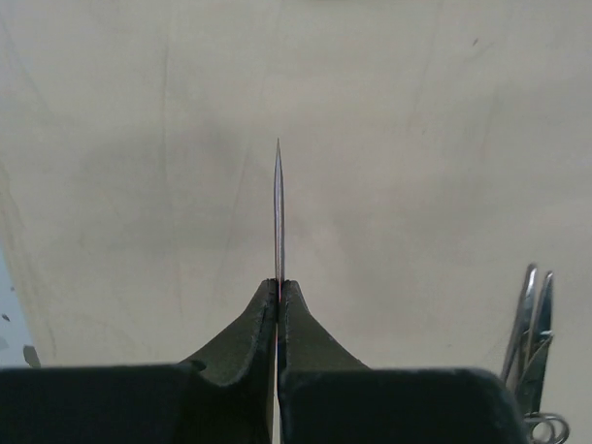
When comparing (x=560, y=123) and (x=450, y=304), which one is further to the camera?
(x=450, y=304)

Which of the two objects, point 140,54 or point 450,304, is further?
point 450,304

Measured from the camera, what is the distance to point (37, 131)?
22.2cm

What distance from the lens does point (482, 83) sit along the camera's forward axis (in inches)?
7.79

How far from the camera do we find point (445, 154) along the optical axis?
0.210 metres

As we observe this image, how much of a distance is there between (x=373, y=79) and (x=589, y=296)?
189mm

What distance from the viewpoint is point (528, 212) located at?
21.6 cm

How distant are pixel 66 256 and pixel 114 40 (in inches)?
5.38

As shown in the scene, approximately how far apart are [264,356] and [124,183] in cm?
18.4

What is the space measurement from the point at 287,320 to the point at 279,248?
13.3 centimetres

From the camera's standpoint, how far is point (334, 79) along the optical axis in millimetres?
202

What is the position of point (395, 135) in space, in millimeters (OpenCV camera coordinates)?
(55, -48, 209)

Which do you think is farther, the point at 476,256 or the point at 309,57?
the point at 476,256

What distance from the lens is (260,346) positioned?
8.4 centimetres

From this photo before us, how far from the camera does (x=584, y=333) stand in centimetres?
23.7

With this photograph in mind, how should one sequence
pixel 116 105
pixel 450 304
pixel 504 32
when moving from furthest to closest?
pixel 450 304
pixel 116 105
pixel 504 32

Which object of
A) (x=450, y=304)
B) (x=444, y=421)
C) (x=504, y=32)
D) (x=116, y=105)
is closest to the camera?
(x=444, y=421)

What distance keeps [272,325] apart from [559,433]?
11.02 inches

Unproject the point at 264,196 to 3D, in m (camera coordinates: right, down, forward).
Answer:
(-0.019, -0.015, 0.224)

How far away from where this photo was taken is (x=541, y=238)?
22.0 centimetres

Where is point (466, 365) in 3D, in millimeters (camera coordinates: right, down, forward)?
(114, 97, 249)

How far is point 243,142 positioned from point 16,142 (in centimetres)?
13.5

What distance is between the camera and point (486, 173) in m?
0.211
